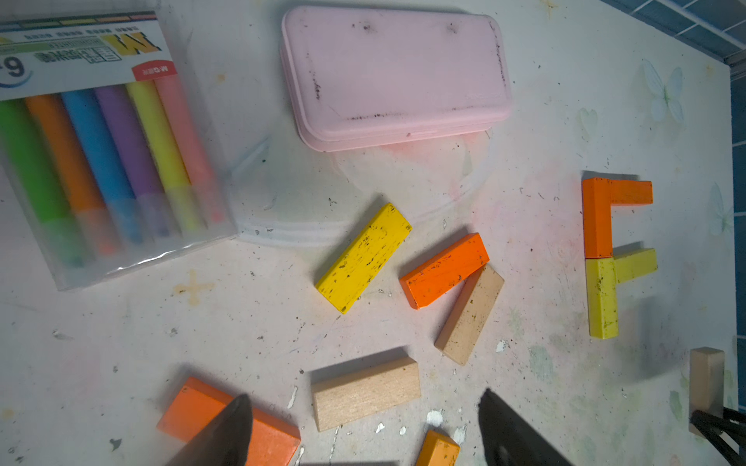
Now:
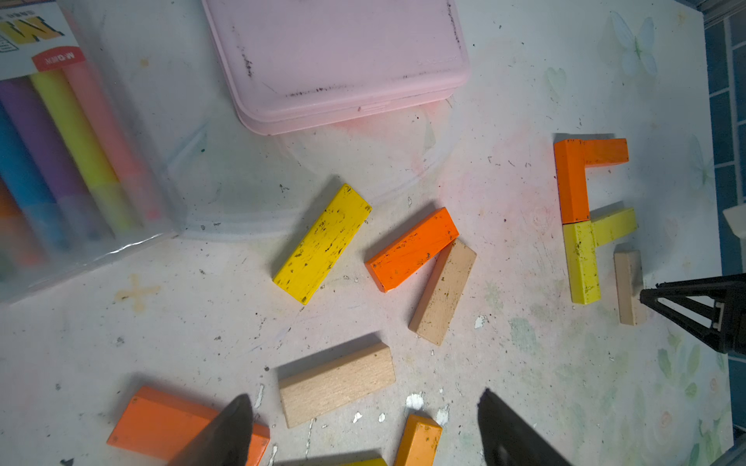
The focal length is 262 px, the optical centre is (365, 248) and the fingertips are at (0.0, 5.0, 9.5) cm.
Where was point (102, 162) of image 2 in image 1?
[179, 165]
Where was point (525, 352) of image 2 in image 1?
[541, 380]
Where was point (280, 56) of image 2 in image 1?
[345, 82]
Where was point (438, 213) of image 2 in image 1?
[472, 237]
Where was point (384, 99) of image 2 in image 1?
[432, 128]
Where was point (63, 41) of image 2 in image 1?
[160, 55]
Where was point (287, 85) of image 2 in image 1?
[349, 109]
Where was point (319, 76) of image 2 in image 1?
[376, 103]
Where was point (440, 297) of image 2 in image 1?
[468, 319]
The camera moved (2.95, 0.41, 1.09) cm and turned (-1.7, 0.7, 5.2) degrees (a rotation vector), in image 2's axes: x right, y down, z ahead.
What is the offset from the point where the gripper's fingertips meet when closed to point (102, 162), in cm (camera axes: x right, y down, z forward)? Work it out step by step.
Match in image 1: (179, 165)
Lens distortion: small
Corrected for the turn = (179, 165) rotated by (1.7, -0.7, -5.2) degrees = (165, 173)
Disparity in x = 165 - 102 = 63 px
Pixels from centre = 165 - 365 = -200 px
Depth = (focal length · move right - pixels from centre · move ahead) / disparity = (262 · 2.95 - (-200) · 1.09) / 63 = (772.9 - (-218)) / 63 = 990.9 / 63 = 15.7 cm
Right of the camera ≈ -15.7 cm
Down from the camera ≈ -4.9 cm
Offset = (right, down, depth) - fingertips = (-15.7, -4.9, 15.7) - (0.0, 5.0, 9.5) = (-15.7, -9.9, 6.2) cm
Between the fingers? no
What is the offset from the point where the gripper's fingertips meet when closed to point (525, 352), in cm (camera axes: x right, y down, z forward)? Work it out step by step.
Match in image 1: (541, 380)
Lens distortion: small
Corrected for the turn = (541, 380) rotated by (1.7, -0.7, -5.2) degrees = (545, 353)
Disparity in x = 545 - 525 = 20 px
Pixels from centre = 545 - 365 = 180 px
Depth = (focal length · move right - pixels from centre · move ahead) / disparity = (262 · 2.95 - 180 · 1.09) / 20 = (772.9 - 196.2) / 20 = 576.7 / 20 = 28.8 cm
Right of the camera ≈ 17.6 cm
Down from the camera ≈ 10.7 cm
Offset = (right, down, depth) - fingertips = (17.6, 10.7, 28.8) - (0.0, 5.0, 9.5) = (17.6, 5.7, 19.3) cm
Between the fingers? no
